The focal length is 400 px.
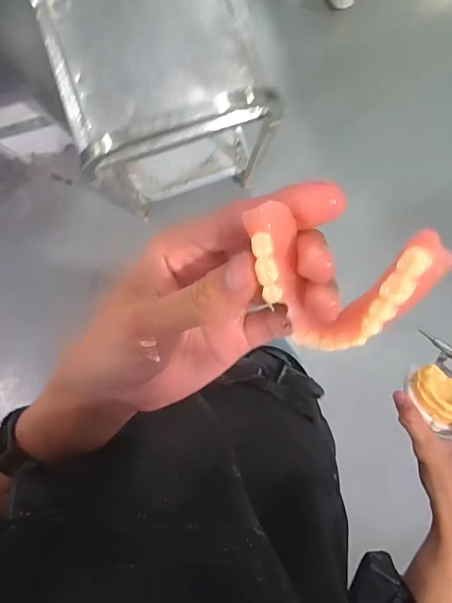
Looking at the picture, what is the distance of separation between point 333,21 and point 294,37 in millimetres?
205

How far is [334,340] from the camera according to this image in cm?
14.0

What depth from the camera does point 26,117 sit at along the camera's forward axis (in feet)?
3.345

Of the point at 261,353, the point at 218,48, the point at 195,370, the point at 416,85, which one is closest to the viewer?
the point at 195,370

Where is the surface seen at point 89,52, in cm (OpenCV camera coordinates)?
(-27.6, -50.6, 81.3)

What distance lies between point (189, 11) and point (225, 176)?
1.549ft

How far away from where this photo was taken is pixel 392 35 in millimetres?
1568

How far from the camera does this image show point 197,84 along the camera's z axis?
79.6 cm

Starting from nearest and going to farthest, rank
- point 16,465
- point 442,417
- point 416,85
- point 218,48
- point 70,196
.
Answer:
point 16,465, point 442,417, point 218,48, point 70,196, point 416,85

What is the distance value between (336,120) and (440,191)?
1.630 feet

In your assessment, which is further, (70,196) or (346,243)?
(346,243)

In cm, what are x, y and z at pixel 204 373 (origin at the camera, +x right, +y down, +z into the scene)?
(-1.1, 3.7, 20.6)

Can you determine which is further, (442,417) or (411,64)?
(411,64)

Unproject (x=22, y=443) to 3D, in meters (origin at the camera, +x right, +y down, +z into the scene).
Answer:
(-0.142, 0.099, 0.279)

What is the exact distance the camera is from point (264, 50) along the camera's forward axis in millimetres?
1569

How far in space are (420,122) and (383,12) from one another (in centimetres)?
47.6

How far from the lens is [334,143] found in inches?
65.12

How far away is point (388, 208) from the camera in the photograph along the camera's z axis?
5.228ft

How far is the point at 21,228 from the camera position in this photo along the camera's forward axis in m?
1.474

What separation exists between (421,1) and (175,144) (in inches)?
54.74

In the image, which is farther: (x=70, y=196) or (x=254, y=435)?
(x=70, y=196)

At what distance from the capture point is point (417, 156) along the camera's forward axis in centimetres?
149.4

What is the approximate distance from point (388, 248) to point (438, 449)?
1343mm
